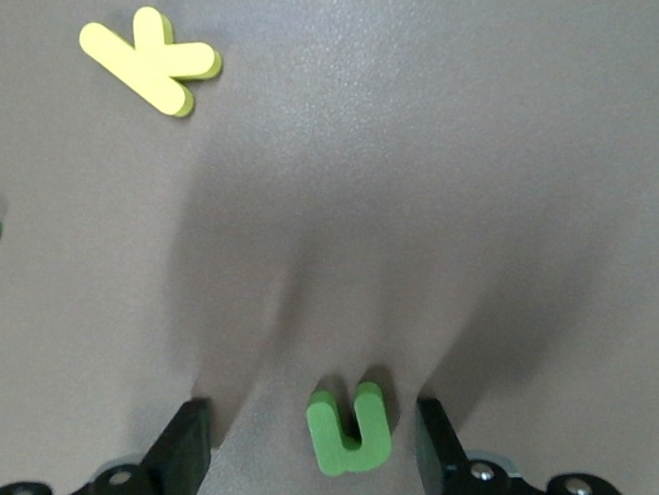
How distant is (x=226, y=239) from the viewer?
0.475 ft

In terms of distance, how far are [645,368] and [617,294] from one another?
2.4cm

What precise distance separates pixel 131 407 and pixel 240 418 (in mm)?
35

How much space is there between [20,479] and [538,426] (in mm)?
166

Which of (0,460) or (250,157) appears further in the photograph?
(0,460)

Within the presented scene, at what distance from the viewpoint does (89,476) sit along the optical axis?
0.160 meters

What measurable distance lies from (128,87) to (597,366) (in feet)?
0.524

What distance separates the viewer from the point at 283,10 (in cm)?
13.3

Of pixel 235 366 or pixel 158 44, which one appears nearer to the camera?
pixel 158 44

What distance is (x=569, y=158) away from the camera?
0.134m

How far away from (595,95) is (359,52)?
0.217ft

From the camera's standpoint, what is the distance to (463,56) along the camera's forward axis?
132mm

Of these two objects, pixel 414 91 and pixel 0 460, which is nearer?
pixel 414 91

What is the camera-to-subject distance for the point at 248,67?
0.137m

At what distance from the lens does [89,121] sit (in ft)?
0.468

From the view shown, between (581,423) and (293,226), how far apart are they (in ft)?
0.345

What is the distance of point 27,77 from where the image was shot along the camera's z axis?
14.2cm

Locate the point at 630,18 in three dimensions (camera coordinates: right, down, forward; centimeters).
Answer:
(8.1, -6.2, 12.7)

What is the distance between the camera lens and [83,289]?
5.93 inches

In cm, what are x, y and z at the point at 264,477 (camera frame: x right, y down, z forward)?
(-2.1, 7.3, 15.6)

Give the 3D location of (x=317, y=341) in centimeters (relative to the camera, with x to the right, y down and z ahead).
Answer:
(-0.4, 2.8, 14.8)
